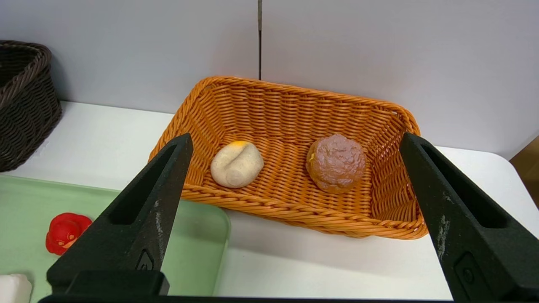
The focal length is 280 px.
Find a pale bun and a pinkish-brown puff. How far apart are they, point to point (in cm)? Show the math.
Pale bun: pixel (236, 164), depth ~ 33.7 cm
Pinkish-brown puff: pixel (336, 161), depth ~ 32.6 cm
Difference in the image plane ~ 12.0 cm
Depth difference = 33.7 - 32.6 = 1.1 cm
Total distance = sqrt(difference in the image plane**2 + depth difference**2) = sqrt(12.0**2 + 1.1**2) = 12.1 cm
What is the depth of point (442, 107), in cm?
38.9
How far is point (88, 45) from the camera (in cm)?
38.8
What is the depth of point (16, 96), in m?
0.346
